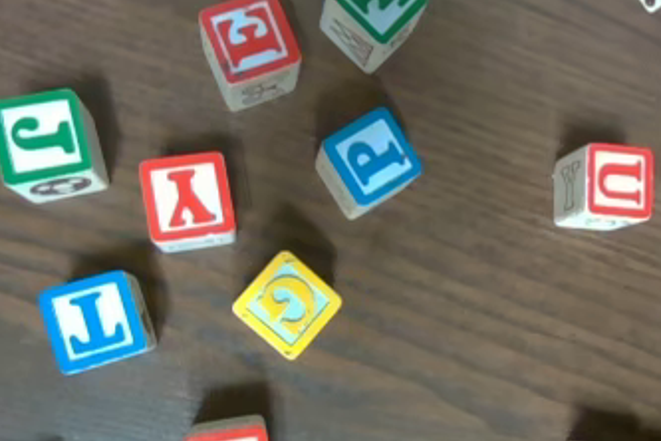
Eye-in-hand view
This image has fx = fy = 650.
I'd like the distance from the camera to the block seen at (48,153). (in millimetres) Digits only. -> 223
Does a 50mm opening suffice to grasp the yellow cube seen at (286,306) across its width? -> Yes
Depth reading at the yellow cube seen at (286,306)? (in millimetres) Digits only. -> 238
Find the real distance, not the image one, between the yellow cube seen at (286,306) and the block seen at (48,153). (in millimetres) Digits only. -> 98
